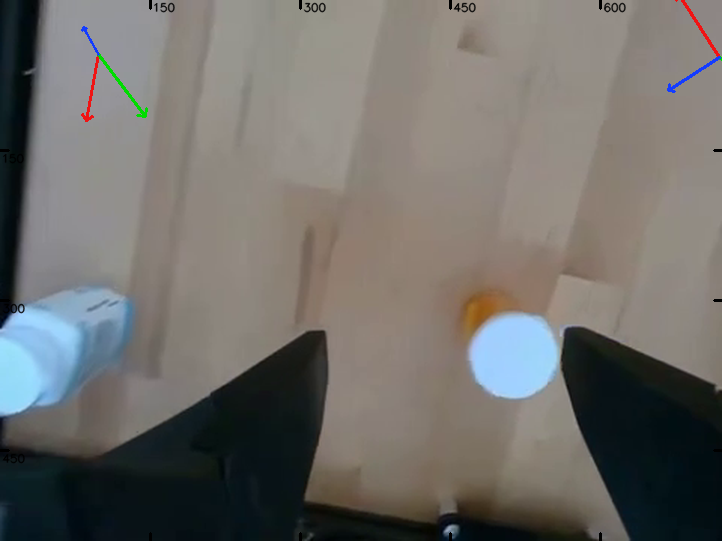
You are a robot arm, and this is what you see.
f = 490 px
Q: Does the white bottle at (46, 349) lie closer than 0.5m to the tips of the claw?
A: Yes
